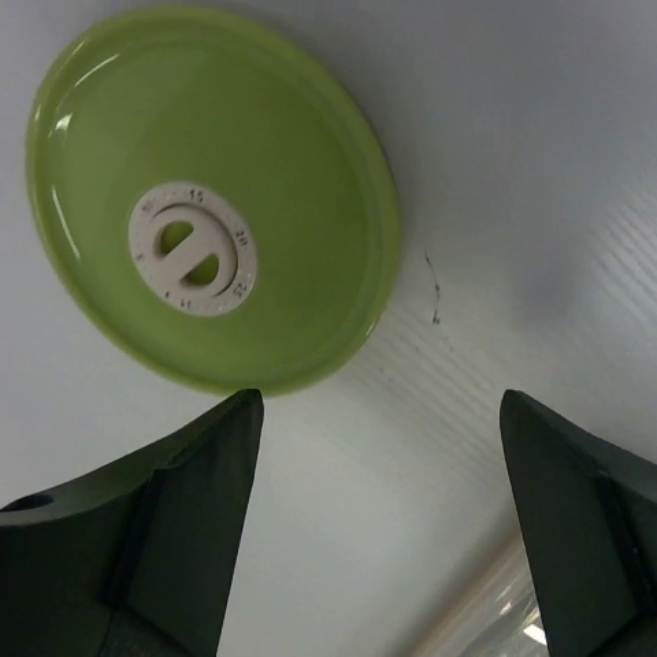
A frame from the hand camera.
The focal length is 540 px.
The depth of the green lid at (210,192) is 6 inches.
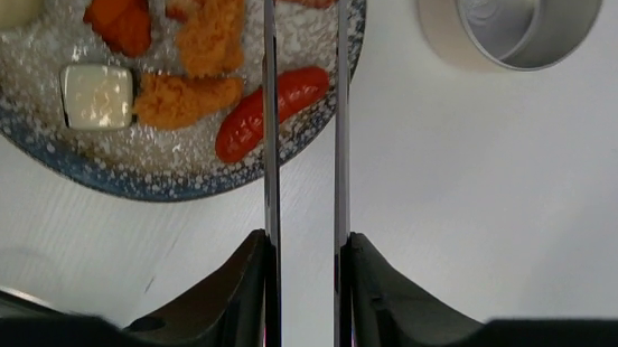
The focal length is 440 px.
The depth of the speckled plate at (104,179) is 12 inches.
